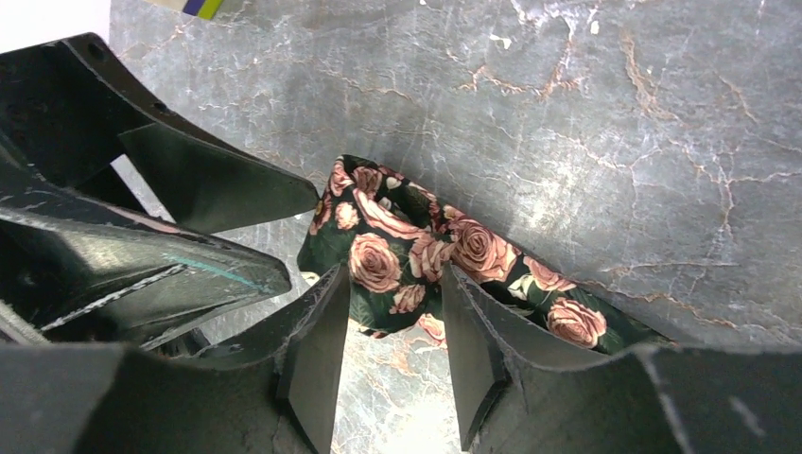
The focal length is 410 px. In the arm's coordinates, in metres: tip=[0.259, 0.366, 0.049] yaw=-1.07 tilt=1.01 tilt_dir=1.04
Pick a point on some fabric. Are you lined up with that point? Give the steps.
Fabric: pixel (385, 229)
Going straight down, the gripper lands at: (394, 274)
Error right in the picture ≈ -0.003 m
Error up in the picture ≈ 0.016 m
Picture right, in the arm's axes = (cos(yaw), sin(yaw)) = (cos(-1.07), sin(-1.07)) = (0.480, -0.877)
Picture up, in the arm's axes = (-sin(yaw), cos(yaw)) = (0.877, 0.480)
Move = error right × picture right + error up × picture up = -0.003 × (0.480, -0.877) + 0.016 × (0.877, 0.480) = (0.013, 0.010) m
Target = tip + move = (0.259, 0.366) + (0.013, 0.010) = (0.272, 0.376) m
Distance to move = √(0.013² + 0.010²) = 0.016 m
Lined up (within 0.02 m)? 0.016 < 0.02, so yes
